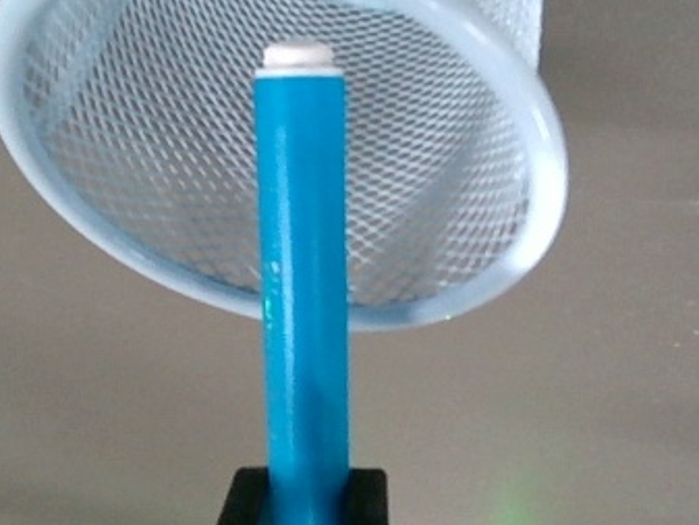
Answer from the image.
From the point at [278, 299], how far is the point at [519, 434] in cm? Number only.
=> 29.0
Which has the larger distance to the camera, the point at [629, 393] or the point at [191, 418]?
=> point at [191, 418]
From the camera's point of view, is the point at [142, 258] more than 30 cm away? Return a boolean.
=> False
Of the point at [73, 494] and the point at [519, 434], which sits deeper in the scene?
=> point at [73, 494]
